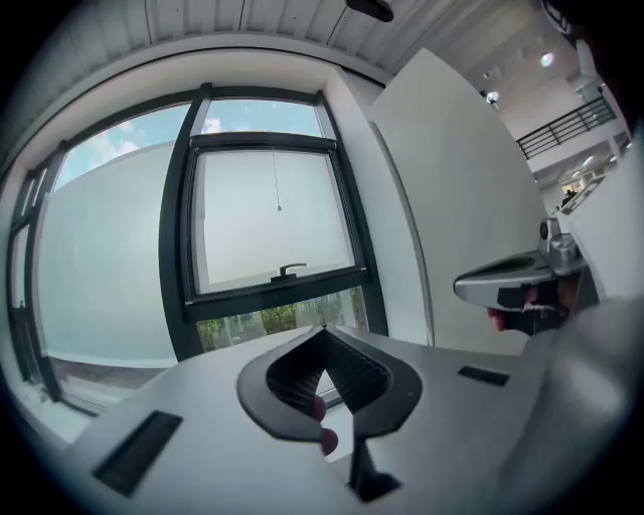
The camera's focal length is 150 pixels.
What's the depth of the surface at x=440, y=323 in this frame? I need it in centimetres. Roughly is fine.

45 cm

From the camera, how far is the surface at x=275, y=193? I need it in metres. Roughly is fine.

0.74 m

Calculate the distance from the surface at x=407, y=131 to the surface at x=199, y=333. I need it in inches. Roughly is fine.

47 in

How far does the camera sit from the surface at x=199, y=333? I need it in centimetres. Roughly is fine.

51 cm

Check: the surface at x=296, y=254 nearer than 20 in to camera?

No

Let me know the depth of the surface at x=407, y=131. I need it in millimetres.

461 mm

